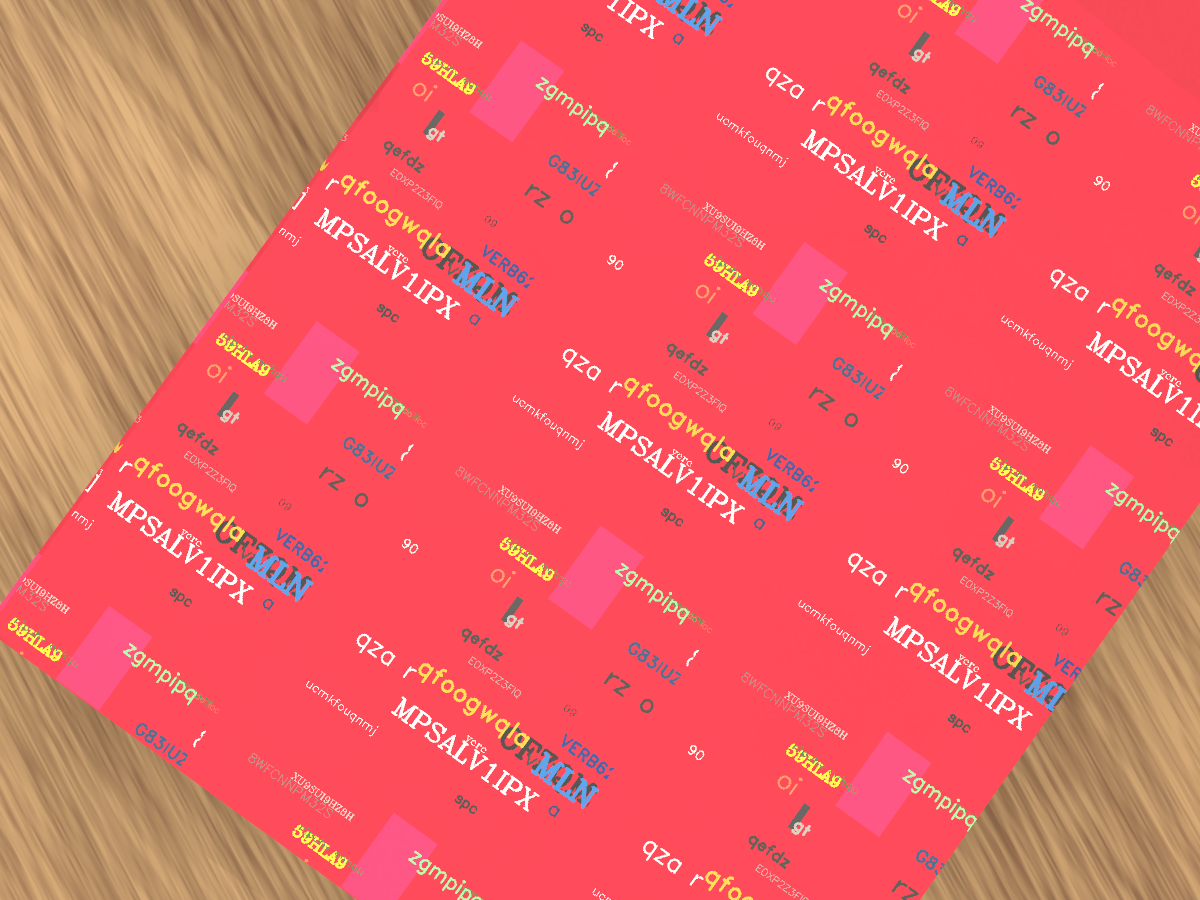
1. How far does pixel (x=1172, y=807) lie from the point of view of this shot in millimeters? Answer in JSON.
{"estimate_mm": 478}
2. What's the z-distance of pixel (x=419, y=763) from the camera in millimeters? Answer in JSON.
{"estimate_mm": 458}
3. Need depth of pixel (x=839, y=360) from the camera. In millimeters, please. Answer in JSON.
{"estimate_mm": 462}
4. how far away is pixel (x=705, y=97) from the camera in this shot
In millimeters, please. Answer in JSON.
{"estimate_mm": 465}
5. Find out if pixel (x=836, y=533) is farther than 300mm from the camera
Answer in JSON.
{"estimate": true}
6. What's the depth of pixel (x=1018, y=675) in this frame in millimeters? Answer in JSON.
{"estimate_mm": 459}
7. Please tell me the depth of pixel (x=466, y=237) as seen from the camera. In millimeters, please. Answer in JSON.
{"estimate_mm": 464}
